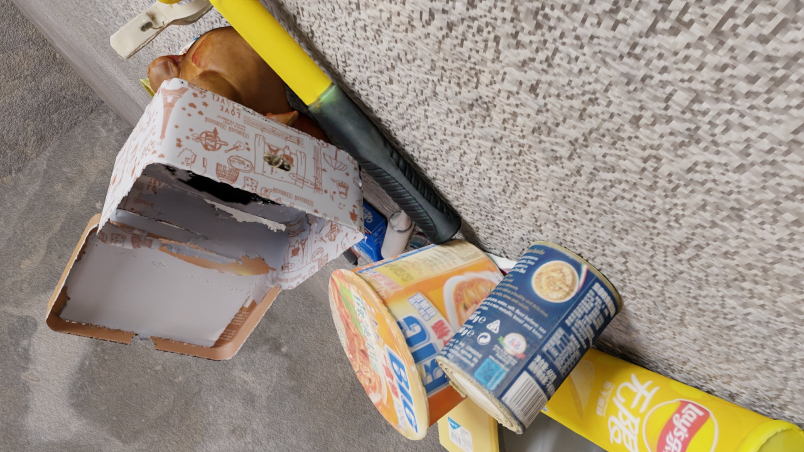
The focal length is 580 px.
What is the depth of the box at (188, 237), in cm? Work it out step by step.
Opposite edges: (229, 99), (115, 342)
Actual span across the view ≈ 23.2 cm
Span in pixels = √((229 - 115)² + (342 - 99)²) = 268 px
Depth = focal length × actual span / span in pixels = 580 × 23.2 / 268 = 50.2 cm
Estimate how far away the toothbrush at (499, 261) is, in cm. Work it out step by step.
Opposite edges: (412, 237), (515, 262)
Actual span across the view ≈ 9.7 cm
Span in pixels = √((515 - 412)² + (262 - 237)²) = 106 px
Depth = focal length × actual span / span in pixels = 580 × 9.7 / 106 = 53.1 cm
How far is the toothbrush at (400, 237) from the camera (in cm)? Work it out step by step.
Opposite edges: (403, 210), (392, 257)
Actual span across the view ≈ 5.0 cm
Span in pixels = √((403 - 392)² + (257 - 210)²) = 48 px
Depth = focal length × actual span / span in pixels = 580 × 5.0 / 48 = 60.4 cm
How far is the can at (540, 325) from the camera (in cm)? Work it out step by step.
Opposite edges: (588, 262), (475, 403)
Actual span across the view ≈ 12.3 cm
Span in pixels = √((588 - 475)² + (403 - 262)²) = 181 px
Depth = focal length × actual span / span in pixels = 580 × 12.3 / 181 = 39.4 cm
